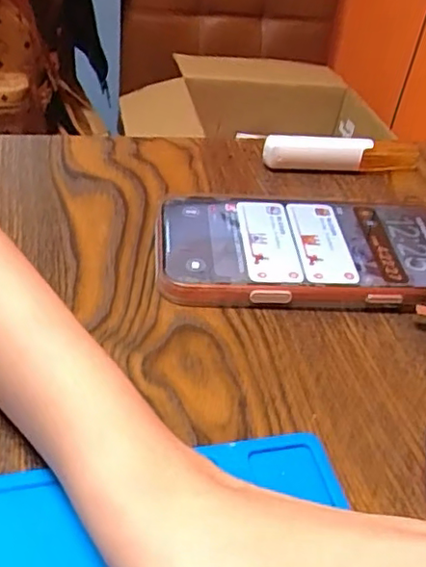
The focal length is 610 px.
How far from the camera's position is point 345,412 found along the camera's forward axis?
0.249 metres

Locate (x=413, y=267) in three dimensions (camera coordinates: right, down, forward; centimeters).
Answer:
(10.2, -0.8, 30.8)

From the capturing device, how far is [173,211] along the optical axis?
32.9 cm

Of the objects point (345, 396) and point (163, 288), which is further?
point (163, 288)

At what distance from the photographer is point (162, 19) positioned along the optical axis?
118.4 cm

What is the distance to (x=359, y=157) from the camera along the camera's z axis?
1.307 feet

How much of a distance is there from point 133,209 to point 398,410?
0.184 m

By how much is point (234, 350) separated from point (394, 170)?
0.211 metres

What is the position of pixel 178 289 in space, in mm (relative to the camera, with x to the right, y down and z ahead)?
(-16, 3, 286)

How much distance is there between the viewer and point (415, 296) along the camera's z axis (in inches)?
11.37

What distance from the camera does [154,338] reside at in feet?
0.880

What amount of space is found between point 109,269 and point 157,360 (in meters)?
0.061

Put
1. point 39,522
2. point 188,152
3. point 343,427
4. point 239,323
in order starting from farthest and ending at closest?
point 188,152
point 239,323
point 343,427
point 39,522

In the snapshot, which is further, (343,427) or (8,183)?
(8,183)

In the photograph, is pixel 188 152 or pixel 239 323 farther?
pixel 188 152

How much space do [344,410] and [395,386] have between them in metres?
0.030

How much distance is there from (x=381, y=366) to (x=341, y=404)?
0.032 m

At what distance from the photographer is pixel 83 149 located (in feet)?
1.294

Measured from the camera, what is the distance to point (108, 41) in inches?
51.37

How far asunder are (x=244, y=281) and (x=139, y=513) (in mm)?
150

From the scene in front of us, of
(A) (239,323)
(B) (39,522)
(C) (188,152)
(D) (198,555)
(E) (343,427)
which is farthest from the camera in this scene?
(C) (188,152)

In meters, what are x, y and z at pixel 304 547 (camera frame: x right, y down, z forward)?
(0.022, 0.063, 0.144)

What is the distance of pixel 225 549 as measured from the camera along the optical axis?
0.144 meters
